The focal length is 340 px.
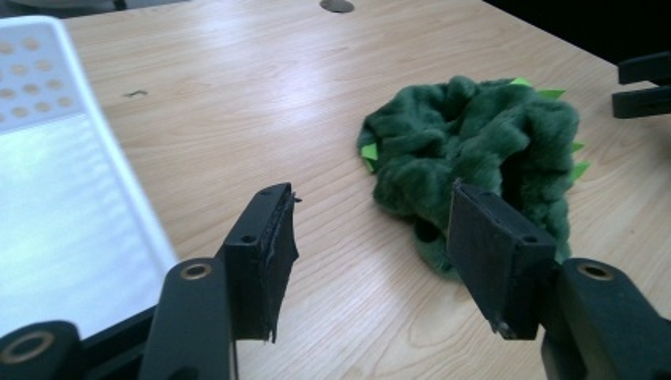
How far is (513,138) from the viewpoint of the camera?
18.1 centimetres

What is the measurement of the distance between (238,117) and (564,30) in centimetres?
61.0

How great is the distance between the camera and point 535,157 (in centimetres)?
19.1

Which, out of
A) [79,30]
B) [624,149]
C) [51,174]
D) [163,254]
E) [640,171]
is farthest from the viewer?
[79,30]

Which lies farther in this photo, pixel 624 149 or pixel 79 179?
pixel 624 149

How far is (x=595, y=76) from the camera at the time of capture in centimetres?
43.2

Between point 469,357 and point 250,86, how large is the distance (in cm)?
28.9

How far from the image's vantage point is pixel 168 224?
22.6 cm

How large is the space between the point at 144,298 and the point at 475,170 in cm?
19.7

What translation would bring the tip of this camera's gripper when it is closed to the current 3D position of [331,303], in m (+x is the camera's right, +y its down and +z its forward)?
(-0.012, 0.059, 0.090)

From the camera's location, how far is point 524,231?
0.073 metres

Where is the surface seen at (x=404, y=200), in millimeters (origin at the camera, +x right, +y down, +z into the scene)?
(45, 7, 227)

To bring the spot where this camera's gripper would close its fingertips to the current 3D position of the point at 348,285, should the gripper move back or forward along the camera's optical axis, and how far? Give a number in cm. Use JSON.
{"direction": "forward", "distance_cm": 9.8}

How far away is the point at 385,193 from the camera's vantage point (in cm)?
23.7

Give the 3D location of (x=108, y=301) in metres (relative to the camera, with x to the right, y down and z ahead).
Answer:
(-0.126, 0.061, 0.188)

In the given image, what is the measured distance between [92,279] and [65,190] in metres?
0.076

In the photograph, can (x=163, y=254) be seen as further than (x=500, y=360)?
No

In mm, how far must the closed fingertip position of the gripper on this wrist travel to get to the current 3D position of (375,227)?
132

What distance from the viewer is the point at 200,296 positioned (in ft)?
0.199

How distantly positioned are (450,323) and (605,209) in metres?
0.180

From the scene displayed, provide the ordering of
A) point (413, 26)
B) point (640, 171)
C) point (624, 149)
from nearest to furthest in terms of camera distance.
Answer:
point (640, 171) < point (624, 149) < point (413, 26)

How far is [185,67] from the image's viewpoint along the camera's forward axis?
0.343 metres

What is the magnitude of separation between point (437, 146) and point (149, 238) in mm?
182

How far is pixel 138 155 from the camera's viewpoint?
26.2cm

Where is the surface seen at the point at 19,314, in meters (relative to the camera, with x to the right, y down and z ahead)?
(-0.166, 0.065, 0.179)

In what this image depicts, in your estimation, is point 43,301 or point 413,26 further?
point 413,26

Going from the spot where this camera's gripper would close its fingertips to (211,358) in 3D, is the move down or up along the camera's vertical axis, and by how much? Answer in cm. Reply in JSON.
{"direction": "down", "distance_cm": 1.7}
